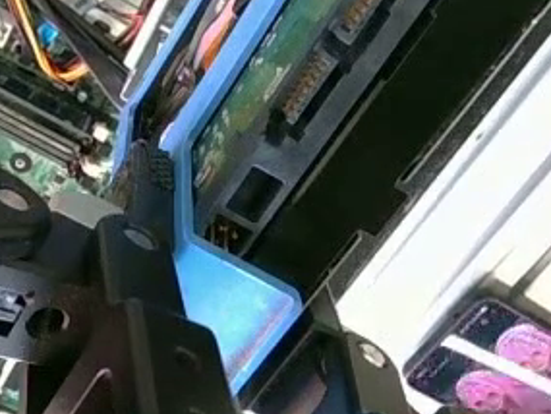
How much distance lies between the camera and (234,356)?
133mm

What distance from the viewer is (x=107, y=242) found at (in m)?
0.11

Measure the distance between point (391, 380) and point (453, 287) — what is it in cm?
36.9

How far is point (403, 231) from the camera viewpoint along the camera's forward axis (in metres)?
0.46

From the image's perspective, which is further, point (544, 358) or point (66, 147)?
point (544, 358)

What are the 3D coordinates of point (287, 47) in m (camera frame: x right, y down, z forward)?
(0.002, -0.027, 0.135)

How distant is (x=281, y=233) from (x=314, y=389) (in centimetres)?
2.9

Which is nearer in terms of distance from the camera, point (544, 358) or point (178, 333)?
point (178, 333)

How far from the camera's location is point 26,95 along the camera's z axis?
1.270 feet

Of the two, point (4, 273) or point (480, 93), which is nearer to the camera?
point (4, 273)

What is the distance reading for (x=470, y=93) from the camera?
0.427 ft

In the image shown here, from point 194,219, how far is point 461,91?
0.160ft

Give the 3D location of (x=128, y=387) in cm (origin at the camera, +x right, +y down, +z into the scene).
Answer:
(-1.6, 1.9, 8.0)

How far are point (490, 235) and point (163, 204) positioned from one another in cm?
36.5

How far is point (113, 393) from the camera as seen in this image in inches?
3.29

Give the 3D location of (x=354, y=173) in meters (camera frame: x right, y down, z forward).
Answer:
(0.013, -0.006, 0.135)

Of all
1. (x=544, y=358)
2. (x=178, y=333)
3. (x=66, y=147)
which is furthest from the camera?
(x=544, y=358)

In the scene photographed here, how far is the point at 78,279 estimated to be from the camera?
0.10 metres

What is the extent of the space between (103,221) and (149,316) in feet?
0.09

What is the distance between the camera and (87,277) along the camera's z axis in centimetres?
10.5

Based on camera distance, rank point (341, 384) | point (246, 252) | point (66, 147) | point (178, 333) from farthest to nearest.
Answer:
1. point (66, 147)
2. point (246, 252)
3. point (341, 384)
4. point (178, 333)

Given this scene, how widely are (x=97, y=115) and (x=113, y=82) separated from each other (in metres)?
0.07

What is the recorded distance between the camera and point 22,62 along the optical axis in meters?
0.38
